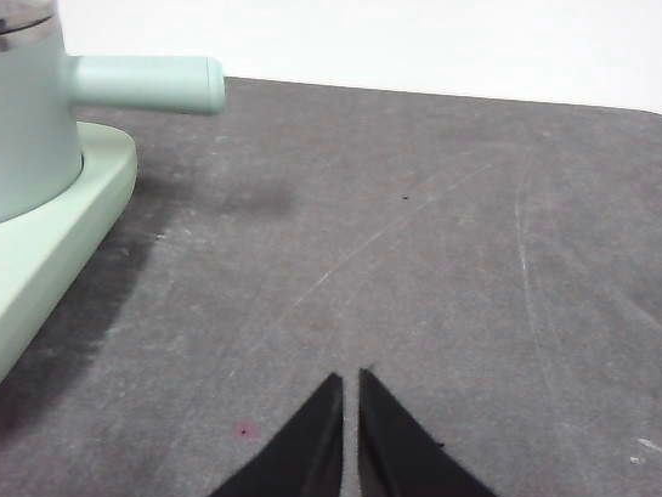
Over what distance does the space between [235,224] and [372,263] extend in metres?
0.11

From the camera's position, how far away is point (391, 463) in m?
0.08

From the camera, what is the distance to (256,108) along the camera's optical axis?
60.9 cm

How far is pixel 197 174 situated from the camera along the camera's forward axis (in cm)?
46.4

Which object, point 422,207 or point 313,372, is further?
point 422,207

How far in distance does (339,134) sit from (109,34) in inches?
12.99

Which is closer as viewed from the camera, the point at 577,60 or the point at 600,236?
the point at 600,236

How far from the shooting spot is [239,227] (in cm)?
39.7

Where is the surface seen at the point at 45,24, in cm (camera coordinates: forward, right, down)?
(27.4, -13.9, -10.9)

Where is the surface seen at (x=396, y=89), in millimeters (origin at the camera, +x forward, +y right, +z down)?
(693, 83, -201)

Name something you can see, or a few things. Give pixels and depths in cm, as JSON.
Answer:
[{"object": "steamer", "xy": [4, 128], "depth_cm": 26.4}]

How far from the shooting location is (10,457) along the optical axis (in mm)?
231

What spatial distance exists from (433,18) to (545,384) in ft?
1.63

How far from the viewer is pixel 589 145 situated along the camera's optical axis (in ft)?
1.93

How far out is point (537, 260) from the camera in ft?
1.27

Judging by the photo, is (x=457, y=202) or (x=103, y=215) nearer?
(x=103, y=215)

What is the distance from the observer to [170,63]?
0.999ft

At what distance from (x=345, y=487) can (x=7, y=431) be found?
0.15 metres
